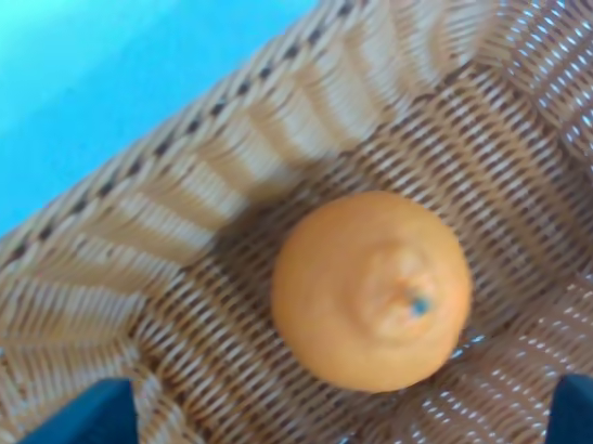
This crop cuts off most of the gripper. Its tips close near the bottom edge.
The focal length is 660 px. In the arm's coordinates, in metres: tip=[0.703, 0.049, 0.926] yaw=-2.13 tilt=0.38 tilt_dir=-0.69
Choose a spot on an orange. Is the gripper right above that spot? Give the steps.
Orange: pixel (371, 284)
Going straight down, the gripper lands at: (316, 334)
Error right in the image: about 0.020 m
Error up in the image: about 0.019 m
Image right, in the arm's axes = (cos(yaw), sin(yaw)) = (cos(-2.13), sin(-2.13)) = (-0.531, -0.848)
Image up, in the arm's axes = (-sin(yaw), cos(yaw)) = (0.848, -0.531)
Move = error right * image right + error up * image up = 0.020 * (-0.531, -0.848) + 0.019 * (0.848, -0.531) = (0.005, -0.027) m
New position = tip + move = (0.703, 0.049) + (0.005, -0.027) = (0.708, 0.022) m
Length of the move = sqrt(0.005^2 + (-0.027)^2) = 0.027 m
Lined up (within 0.02 m)? 0.027 >= 0.02, so no
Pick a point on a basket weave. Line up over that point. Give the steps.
Basket weave: pixel (511, 114)
Going straight down, the gripper lands at: (316, 334)
Error right in the image: about 0.097 m
Error up in the image: about 0.096 m
Image right, in the arm's axes = (cos(yaw), sin(yaw)) = (cos(-2.13), sin(-2.13)) = (-0.531, -0.848)
Image up, in the arm's axes = (-sin(yaw), cos(yaw)) = (0.848, -0.531)
Move = error right * image right + error up * image up = 0.097 * (-0.531, -0.848) + 0.096 * (0.848, -0.531) = (0.030, -0.133) m
New position = tip + move = (0.703, 0.049) + (0.030, -0.133) = (0.733, -0.084) m
Length of the move = sqrt(0.030^2 + (-0.133)^2) = 0.136 m
Lined up to begin with (within 0.02 m)? 0.136 >= 0.02, so no
